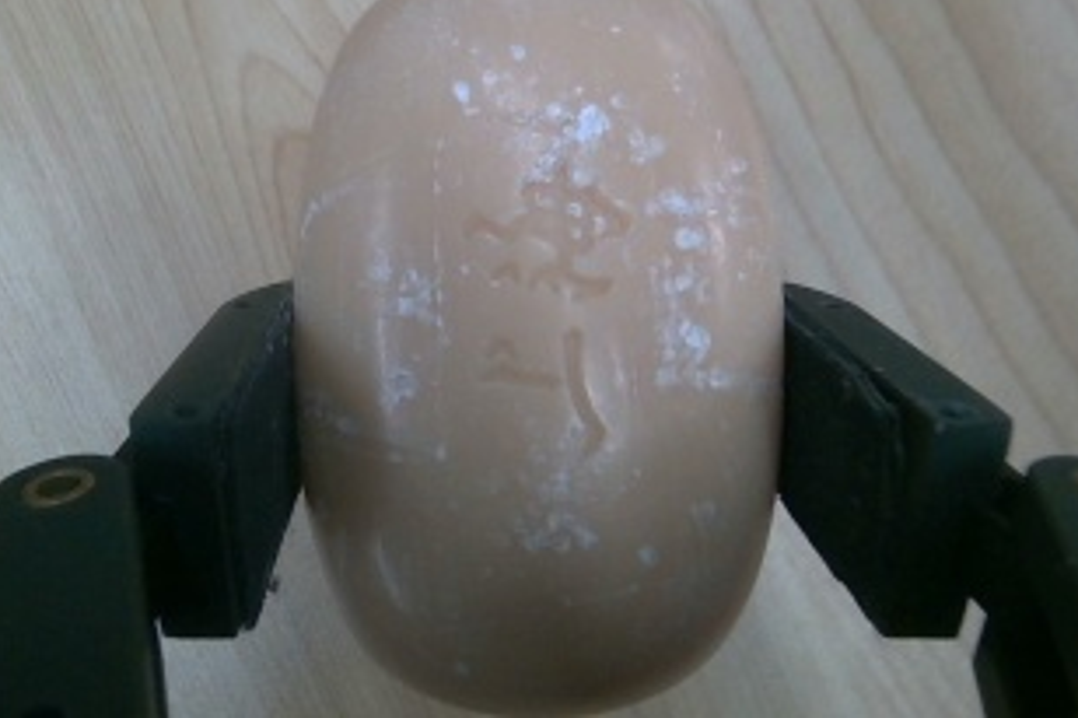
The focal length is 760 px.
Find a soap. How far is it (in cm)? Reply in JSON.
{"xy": [537, 271], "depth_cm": 7.6}
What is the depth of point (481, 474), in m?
0.076
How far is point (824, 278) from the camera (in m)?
0.128
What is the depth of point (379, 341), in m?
0.078
